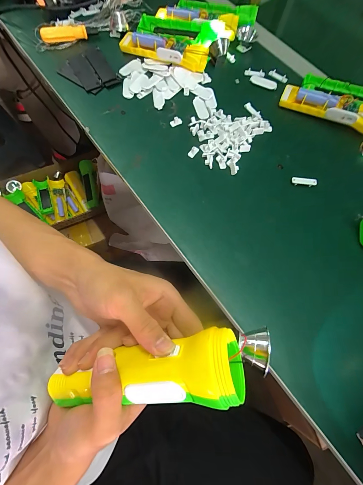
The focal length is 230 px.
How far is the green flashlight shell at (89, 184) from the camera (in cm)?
79.5
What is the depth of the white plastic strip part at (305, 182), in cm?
35.6
